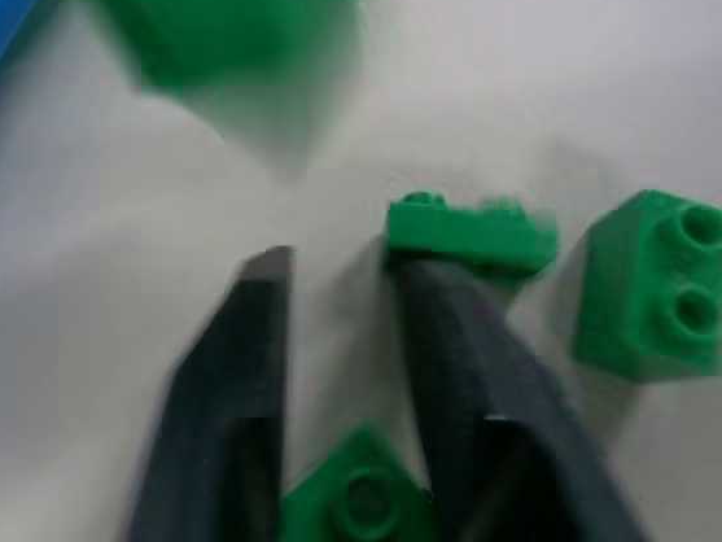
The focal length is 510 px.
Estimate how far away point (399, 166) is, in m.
0.112
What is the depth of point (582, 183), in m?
0.109
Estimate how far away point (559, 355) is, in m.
0.100
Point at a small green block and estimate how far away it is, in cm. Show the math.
Pixel: (648, 315)
Endpoints: (644, 380), (652, 191)
Apparent span = sqrt((652 - 644)**2 + (380 - 191)**2) = 189 px
Physical span ~ 3.4 cm
Distance from the camera = focal length * physical span / apparent span = 510 * 3.4 / 189 = 9.2 cm
